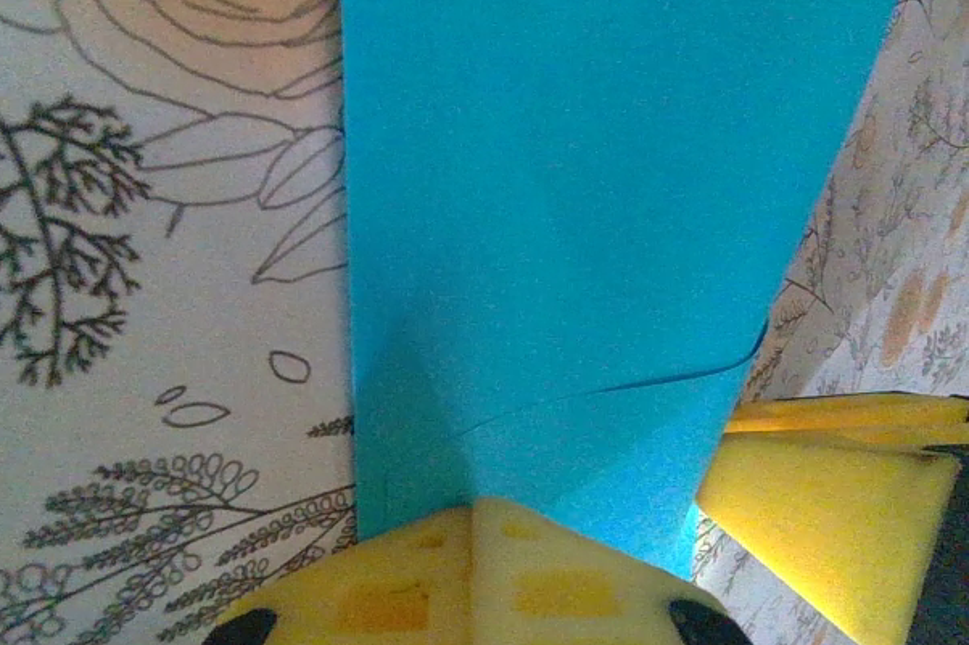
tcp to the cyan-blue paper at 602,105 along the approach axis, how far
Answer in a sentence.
Along the tool axis, the cyan-blue paper at 602,105 sits beyond the tool tip by 2.1 cm.
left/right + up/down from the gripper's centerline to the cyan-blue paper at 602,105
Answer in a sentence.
In the wrist camera view, aligning the jaws with the cyan-blue paper at 602,105 takes a move of 1.8 cm right and 5.9 cm up.
